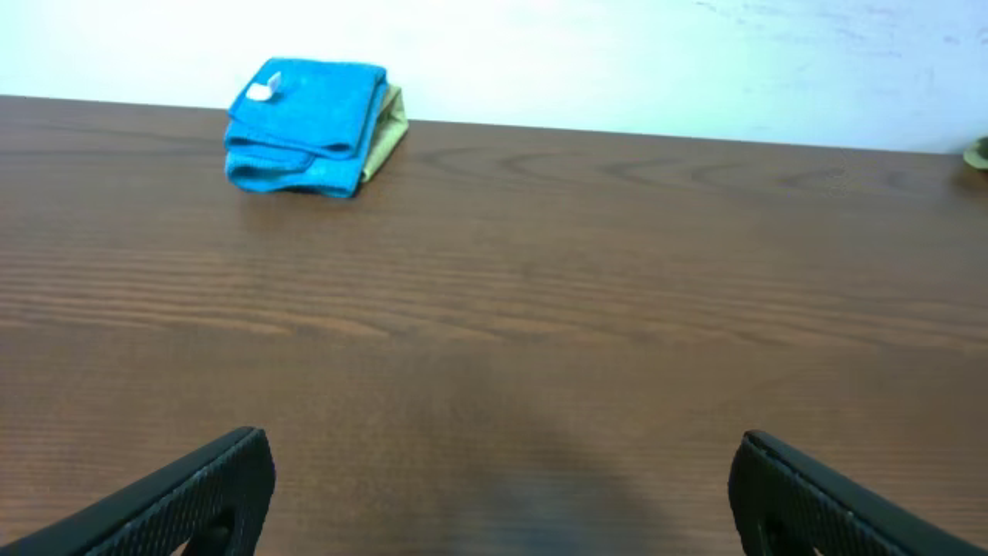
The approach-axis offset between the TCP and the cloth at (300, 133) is 375 millimetres.
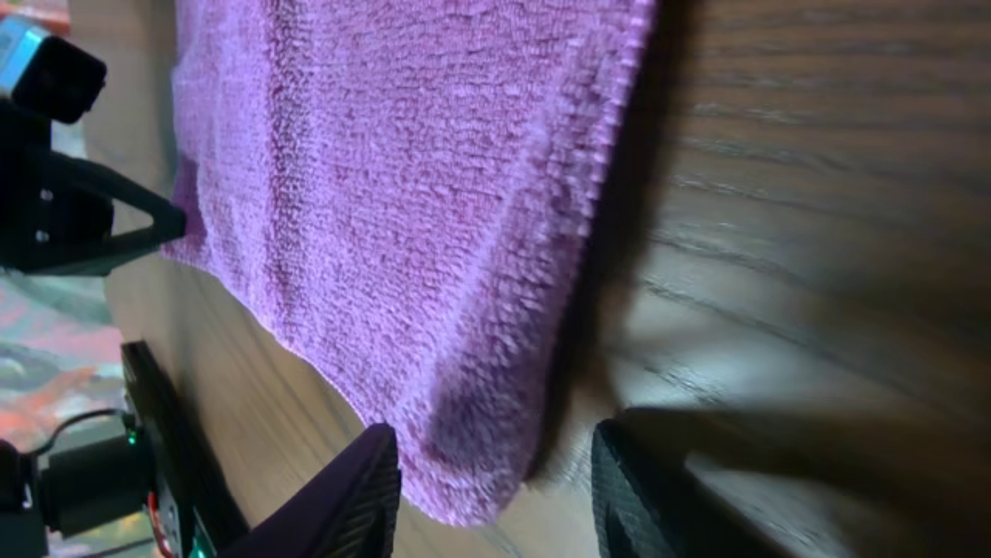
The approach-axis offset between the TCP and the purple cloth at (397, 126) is 63 millimetres.
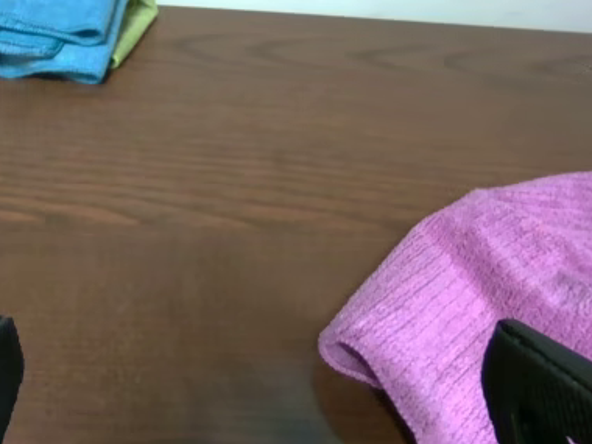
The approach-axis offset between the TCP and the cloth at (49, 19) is 374 millimetres.
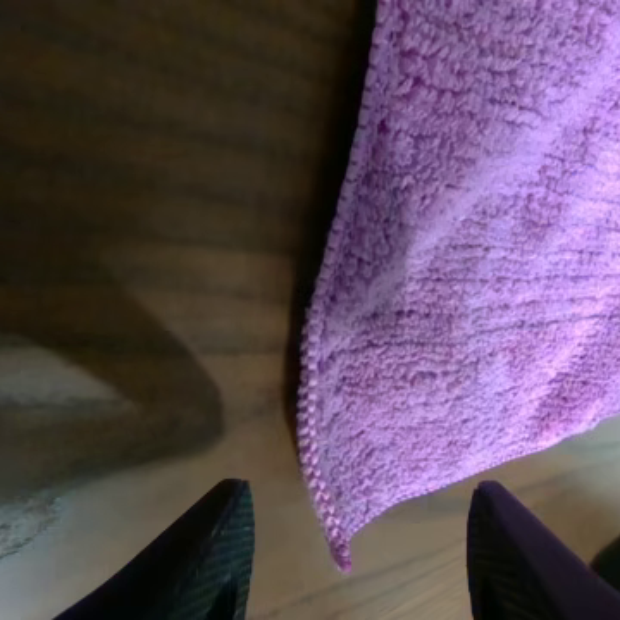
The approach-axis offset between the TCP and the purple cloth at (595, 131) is 70 millimetres.
